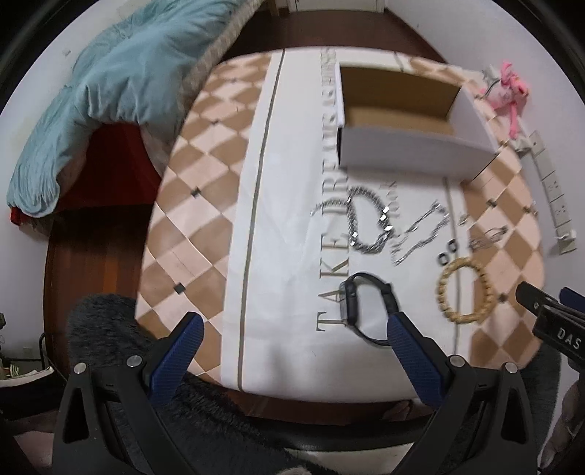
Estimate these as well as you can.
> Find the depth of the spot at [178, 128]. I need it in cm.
35.8
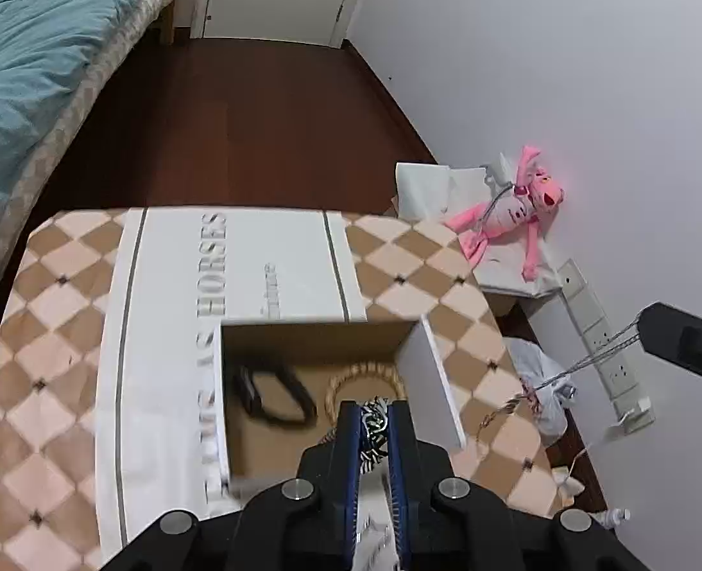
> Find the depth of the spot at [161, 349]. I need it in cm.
33.0
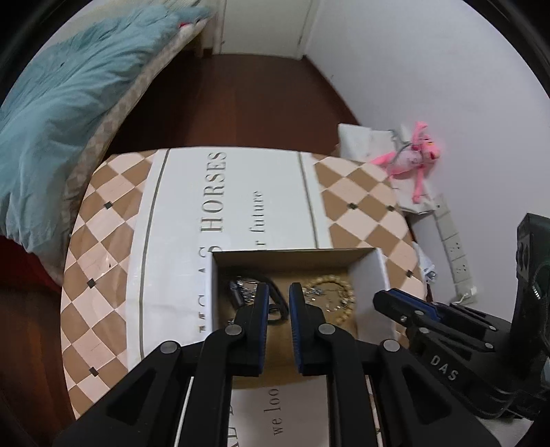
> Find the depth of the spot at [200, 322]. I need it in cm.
21.2
